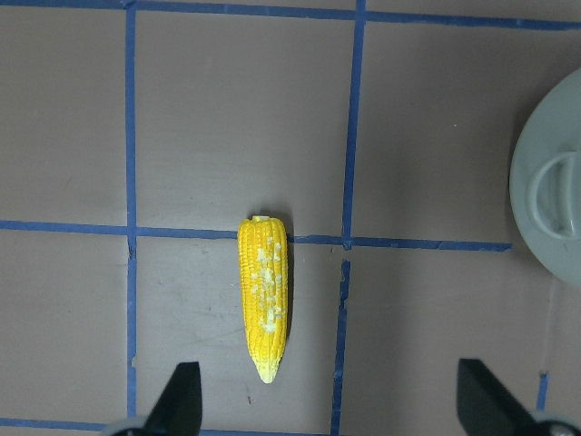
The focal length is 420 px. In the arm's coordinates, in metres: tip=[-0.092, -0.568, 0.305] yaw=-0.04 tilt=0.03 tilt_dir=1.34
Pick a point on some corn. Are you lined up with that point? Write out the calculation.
Corn: at (263, 259)
Going straight down, the gripper lands at: (304, 249)
Error right in the image ≈ -0.042 m
Error up in the image ≈ -0.002 m
Image right, in the arm's axes = (cos(yaw), sin(yaw)) = (cos(-0.04), sin(-0.04)) = (0.999, -0.040)
Image up, in the arm's axes = (-sin(yaw), cos(yaw)) = (0.040, 0.999)
Move = error right × image right + error up × image up = -0.042 × (0.999, -0.040) + (-0.002) × (0.040, 0.999) = (-0.042, 0.000) m
Target = tip + move = (-0.092, -0.568) + (-0.042, 0.000) = (-0.134, -0.568) m
Length of the move = √((-0.042)² + 0.000²) = 0.042 m
Lined up (within 0.02 m)? 0.042 ≥ 0.02, so no
